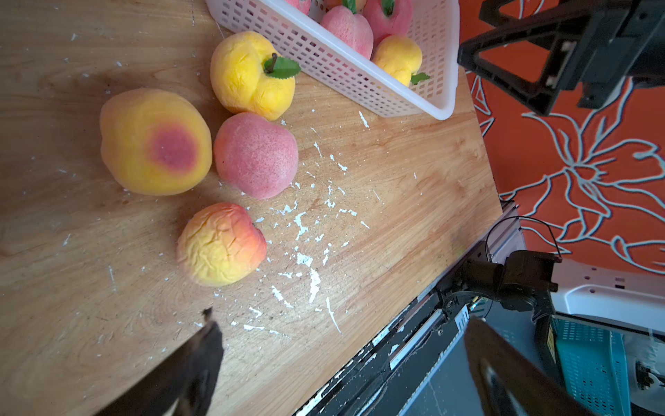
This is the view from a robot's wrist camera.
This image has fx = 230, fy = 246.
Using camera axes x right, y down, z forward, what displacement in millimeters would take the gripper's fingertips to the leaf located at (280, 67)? (-53, -169, 125)
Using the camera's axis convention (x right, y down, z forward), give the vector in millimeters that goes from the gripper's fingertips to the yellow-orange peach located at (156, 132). (-128, -96, 69)
